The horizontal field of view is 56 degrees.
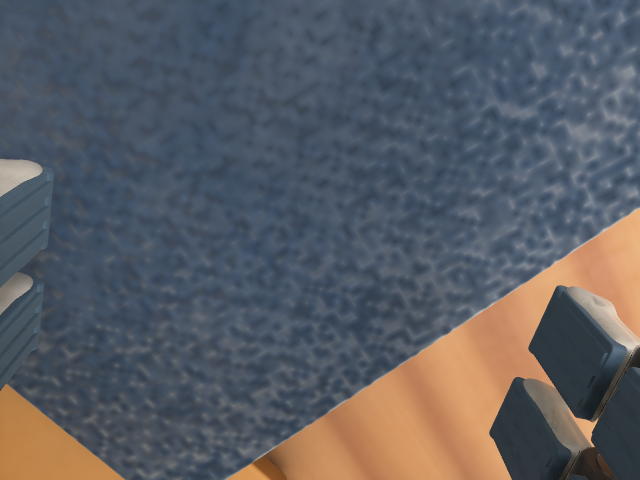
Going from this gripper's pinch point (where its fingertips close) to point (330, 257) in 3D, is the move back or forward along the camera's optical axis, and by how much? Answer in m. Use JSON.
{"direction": "forward", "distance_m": 0.045}

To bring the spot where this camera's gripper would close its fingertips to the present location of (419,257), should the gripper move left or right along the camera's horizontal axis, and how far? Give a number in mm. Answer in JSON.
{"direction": "right", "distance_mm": 38}

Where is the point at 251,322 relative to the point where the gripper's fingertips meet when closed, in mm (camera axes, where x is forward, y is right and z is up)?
(53, -17, -10)

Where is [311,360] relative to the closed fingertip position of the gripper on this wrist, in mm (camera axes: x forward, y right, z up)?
(60, 3, -24)

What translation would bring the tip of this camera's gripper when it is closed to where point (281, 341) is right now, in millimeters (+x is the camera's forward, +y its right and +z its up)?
(57, -7, -17)

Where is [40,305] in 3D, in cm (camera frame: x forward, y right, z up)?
(14.2, -6.7, -1.6)

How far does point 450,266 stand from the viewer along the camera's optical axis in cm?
19.6

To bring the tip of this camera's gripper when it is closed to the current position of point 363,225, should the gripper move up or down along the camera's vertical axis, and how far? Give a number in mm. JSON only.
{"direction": "up", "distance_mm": 23}

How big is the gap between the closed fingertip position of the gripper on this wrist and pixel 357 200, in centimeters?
5.2

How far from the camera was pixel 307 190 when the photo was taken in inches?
7.26

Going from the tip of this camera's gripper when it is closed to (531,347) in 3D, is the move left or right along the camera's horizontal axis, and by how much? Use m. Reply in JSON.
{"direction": "right", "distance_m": 0.060}

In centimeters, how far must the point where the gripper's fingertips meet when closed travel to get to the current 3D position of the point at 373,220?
5.2

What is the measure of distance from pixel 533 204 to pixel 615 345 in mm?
74

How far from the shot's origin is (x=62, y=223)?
7.34 inches

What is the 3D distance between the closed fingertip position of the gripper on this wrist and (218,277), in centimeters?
5.4

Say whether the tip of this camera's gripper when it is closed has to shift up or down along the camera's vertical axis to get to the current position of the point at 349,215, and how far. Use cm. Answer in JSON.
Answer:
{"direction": "up", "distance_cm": 2.6}

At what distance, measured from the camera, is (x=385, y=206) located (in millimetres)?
187

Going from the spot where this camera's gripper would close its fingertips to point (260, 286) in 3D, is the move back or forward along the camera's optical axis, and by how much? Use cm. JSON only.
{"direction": "forward", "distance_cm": 4.8}

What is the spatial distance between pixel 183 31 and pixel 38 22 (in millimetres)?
39

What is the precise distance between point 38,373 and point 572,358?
172 millimetres
